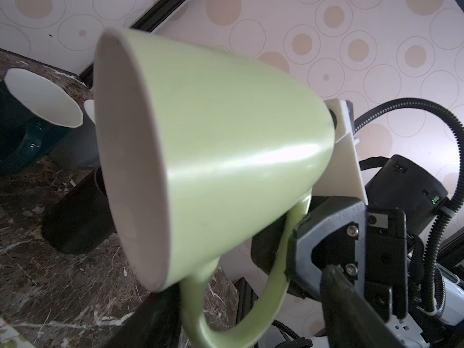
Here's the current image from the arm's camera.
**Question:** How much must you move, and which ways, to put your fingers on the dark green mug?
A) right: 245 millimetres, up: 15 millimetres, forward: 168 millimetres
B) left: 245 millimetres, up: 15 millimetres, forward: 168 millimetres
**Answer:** B)

